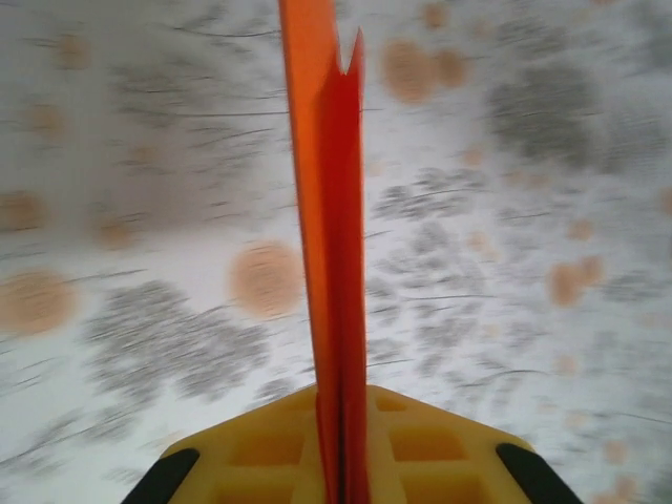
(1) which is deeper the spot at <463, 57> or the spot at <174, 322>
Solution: spot at <463, 57>
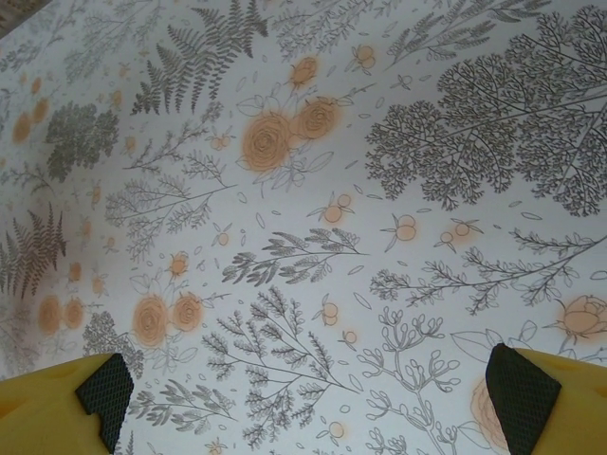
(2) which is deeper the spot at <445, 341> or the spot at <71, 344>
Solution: spot at <71, 344>
